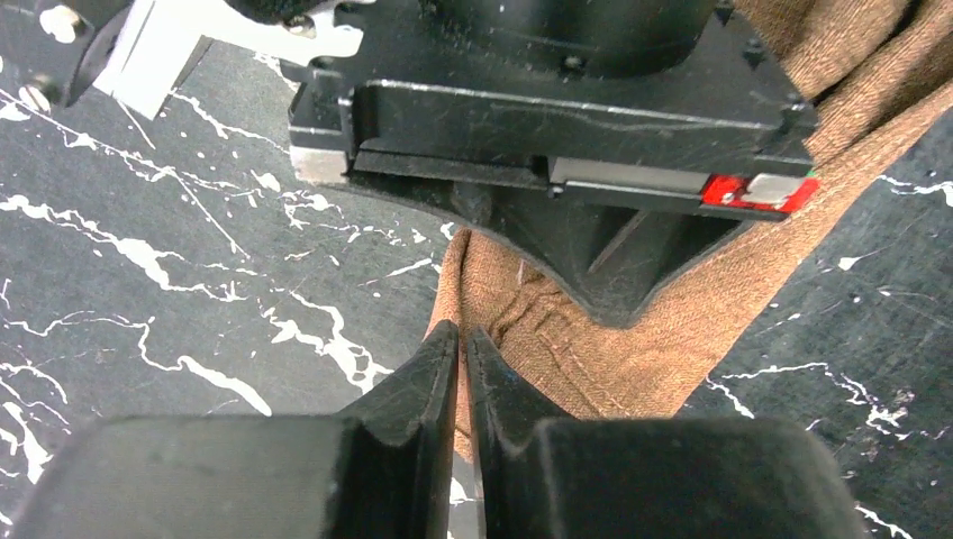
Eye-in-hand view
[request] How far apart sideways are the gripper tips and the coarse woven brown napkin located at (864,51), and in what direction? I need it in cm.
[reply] right by 11.2
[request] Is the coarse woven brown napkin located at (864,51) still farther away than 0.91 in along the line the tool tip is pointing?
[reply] Yes
